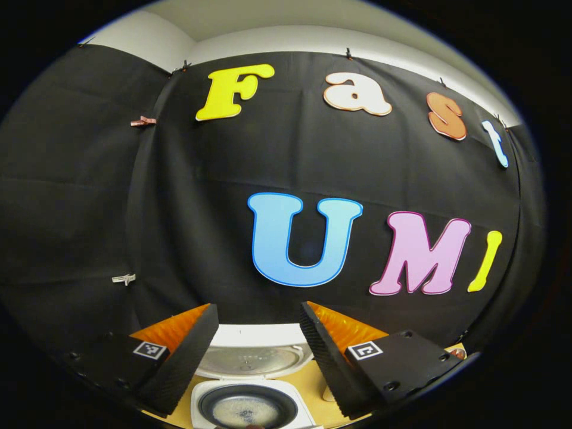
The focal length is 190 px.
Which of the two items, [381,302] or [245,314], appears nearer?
[381,302]

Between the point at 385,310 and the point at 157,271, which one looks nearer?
the point at 385,310

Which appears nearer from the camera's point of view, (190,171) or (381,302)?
(381,302)

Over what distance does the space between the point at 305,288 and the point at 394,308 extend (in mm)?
317

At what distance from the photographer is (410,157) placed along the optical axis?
48.0 cm

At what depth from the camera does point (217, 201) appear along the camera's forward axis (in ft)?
1.846

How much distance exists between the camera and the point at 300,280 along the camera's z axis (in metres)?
0.527

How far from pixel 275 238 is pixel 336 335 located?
0.451 metres

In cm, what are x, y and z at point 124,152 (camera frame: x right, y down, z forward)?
(-60.7, -28.3, 49.9)

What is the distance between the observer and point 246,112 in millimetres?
552

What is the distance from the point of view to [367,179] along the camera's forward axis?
505mm

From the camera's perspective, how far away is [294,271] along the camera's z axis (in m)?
0.530

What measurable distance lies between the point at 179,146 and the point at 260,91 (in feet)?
1.229

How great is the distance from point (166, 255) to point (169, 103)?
0.752 meters

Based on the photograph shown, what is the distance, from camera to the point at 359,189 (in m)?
0.509

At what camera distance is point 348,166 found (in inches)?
20.20

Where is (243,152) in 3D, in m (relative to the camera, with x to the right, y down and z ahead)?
(-0.126, -0.218, 0.550)

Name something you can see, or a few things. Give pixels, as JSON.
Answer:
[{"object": "white rice cooker", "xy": [249, 381]}, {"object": "dark inner pot", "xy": [247, 410]}]
